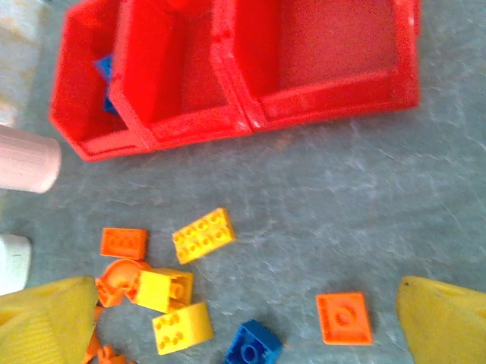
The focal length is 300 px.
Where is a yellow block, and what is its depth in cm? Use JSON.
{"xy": [181, 329], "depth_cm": 26.0}
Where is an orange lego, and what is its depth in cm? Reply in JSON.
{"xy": [343, 312], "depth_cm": 20.6}
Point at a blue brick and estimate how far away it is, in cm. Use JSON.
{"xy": [255, 345], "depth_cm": 22.2}
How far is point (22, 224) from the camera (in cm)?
48.3
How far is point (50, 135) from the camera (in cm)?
49.0
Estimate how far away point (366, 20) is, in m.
0.241
